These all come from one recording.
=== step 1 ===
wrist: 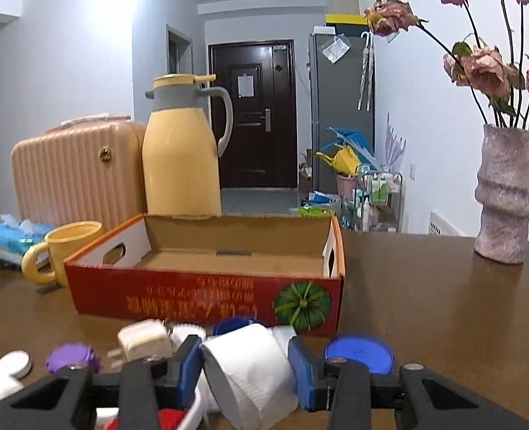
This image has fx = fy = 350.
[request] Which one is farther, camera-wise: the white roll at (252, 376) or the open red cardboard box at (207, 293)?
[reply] The open red cardboard box sits farther back.
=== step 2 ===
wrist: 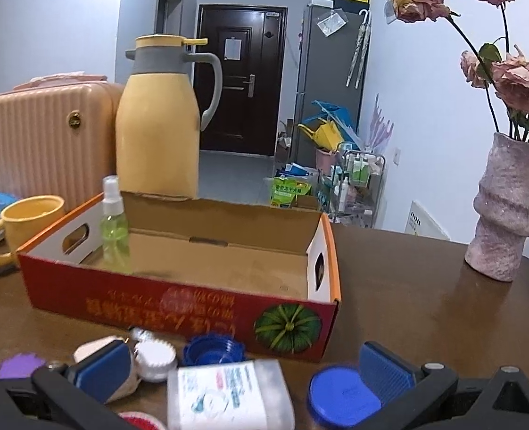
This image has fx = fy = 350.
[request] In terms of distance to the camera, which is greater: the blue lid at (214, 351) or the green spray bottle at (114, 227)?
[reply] That would be the green spray bottle.
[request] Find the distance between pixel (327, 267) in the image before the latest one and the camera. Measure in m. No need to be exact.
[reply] Approximately 0.47 meters.
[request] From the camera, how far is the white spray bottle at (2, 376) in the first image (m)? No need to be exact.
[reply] 0.22 meters.
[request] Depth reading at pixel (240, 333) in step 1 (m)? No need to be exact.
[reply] Around 0.13 meters.
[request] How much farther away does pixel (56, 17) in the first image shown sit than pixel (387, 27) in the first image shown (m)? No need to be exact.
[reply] 2.09 meters farther.
